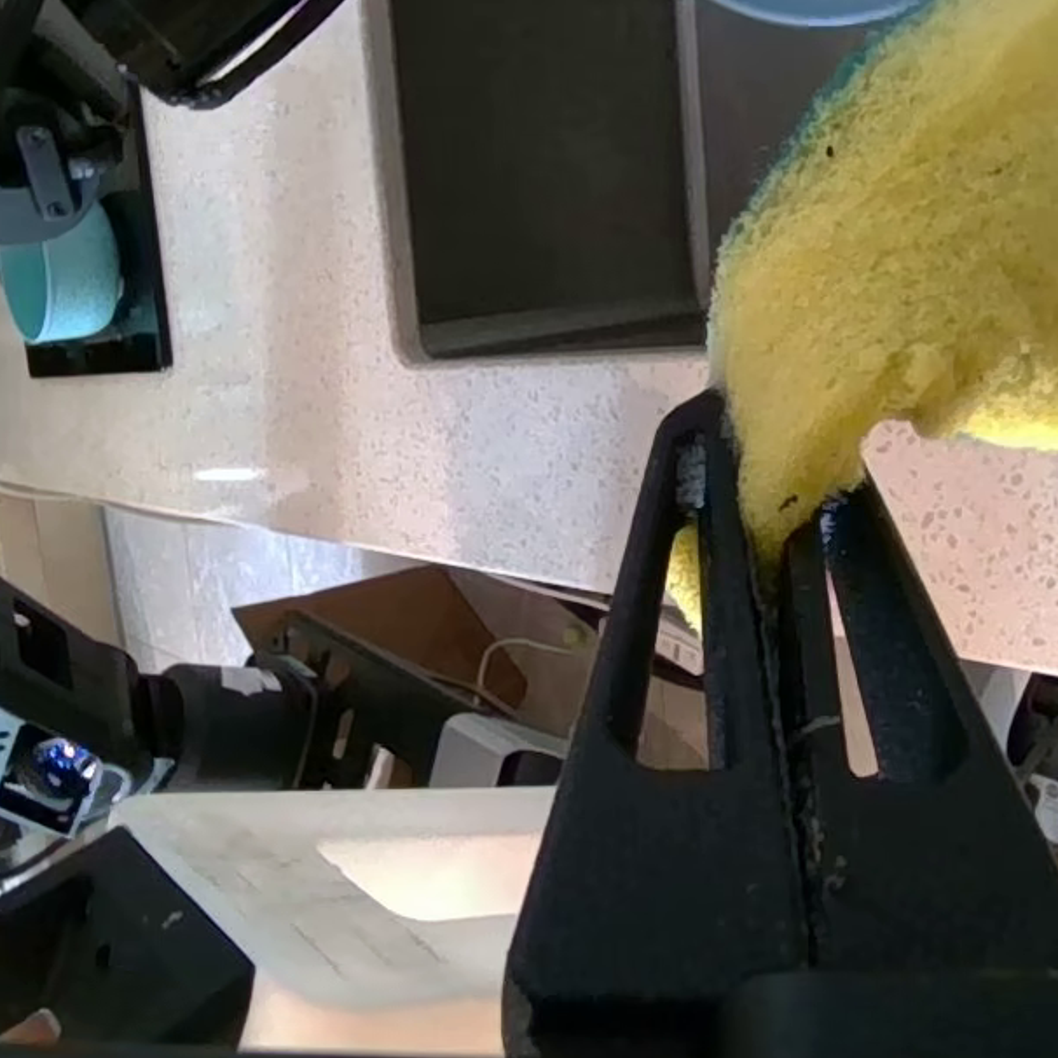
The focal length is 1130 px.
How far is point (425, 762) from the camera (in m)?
0.615
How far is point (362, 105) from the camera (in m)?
0.576
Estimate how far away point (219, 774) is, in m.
0.637
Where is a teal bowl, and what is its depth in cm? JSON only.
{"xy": [61, 274], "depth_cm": 78.7}
